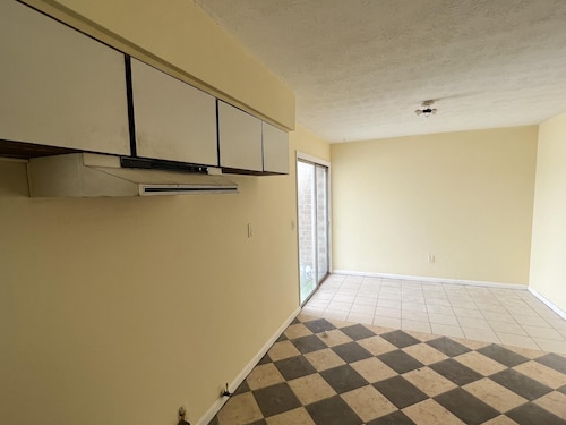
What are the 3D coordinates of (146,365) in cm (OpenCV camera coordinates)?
(-75, 84, 154)

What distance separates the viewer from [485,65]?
90.8 inches

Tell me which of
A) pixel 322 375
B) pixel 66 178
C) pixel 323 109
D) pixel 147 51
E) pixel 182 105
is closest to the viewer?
pixel 66 178

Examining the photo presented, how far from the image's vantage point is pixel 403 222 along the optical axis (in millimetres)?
5326

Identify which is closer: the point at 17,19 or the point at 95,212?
the point at 17,19

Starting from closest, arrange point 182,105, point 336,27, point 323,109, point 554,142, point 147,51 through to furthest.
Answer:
point 147,51, point 182,105, point 336,27, point 323,109, point 554,142

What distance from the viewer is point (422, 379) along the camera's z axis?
2.51m

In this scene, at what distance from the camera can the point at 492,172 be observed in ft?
15.7

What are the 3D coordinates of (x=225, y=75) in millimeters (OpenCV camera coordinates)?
(-330, -772, 1698)

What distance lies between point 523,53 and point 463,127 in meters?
2.72

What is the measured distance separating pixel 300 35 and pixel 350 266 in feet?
15.1

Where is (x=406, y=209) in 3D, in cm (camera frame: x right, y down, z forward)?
(215, -4, 528)

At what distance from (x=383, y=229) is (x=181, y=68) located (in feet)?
15.7

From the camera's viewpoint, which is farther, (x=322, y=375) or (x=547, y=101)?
(x=547, y=101)

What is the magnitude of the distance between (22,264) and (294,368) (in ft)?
7.65

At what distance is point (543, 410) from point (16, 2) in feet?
11.5

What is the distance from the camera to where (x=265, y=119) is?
90.1 inches

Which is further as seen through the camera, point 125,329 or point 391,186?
point 391,186

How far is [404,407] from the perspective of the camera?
7.17 ft

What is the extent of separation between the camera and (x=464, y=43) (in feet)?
6.44

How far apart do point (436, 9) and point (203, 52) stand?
1.21 metres

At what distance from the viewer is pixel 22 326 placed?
100 cm

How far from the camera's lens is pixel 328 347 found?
3040 mm
